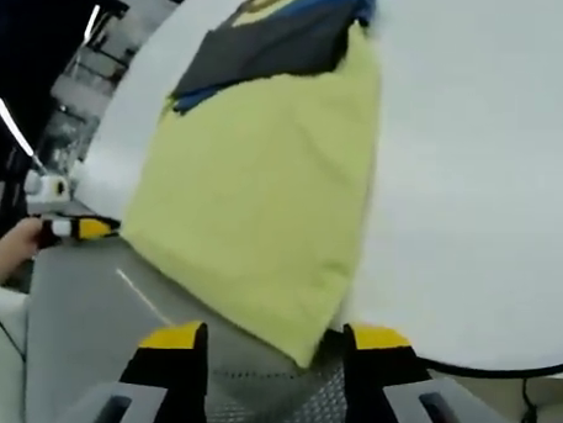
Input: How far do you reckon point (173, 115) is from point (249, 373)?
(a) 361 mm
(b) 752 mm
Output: a
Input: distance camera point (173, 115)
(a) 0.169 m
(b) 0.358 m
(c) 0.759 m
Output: b
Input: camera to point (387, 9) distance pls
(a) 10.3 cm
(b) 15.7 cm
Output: b
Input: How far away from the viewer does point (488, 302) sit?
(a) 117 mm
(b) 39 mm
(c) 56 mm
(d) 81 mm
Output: d
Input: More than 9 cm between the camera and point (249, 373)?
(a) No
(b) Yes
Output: b
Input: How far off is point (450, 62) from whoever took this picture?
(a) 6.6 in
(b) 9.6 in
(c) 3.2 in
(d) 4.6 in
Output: d
